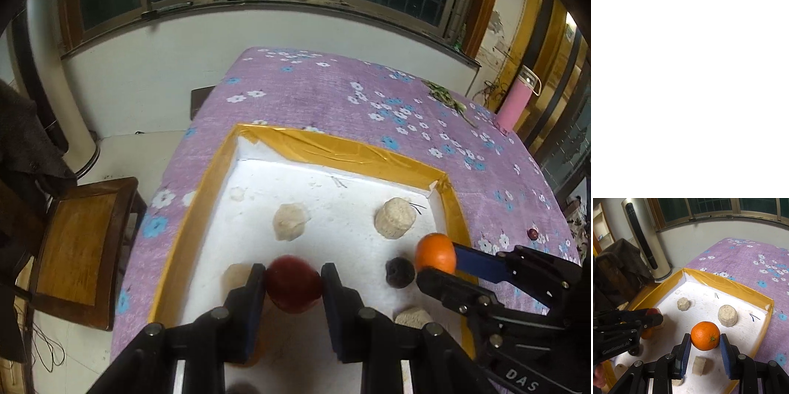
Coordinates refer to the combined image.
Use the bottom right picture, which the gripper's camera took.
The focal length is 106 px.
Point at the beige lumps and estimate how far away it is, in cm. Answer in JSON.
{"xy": [727, 315], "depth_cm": 16.7}
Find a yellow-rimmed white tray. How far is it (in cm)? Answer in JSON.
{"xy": [732, 288], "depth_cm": 20.6}
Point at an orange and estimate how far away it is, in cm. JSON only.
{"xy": [705, 338], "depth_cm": 10.6}
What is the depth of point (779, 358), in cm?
12.9
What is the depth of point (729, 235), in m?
0.98
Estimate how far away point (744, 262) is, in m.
0.30
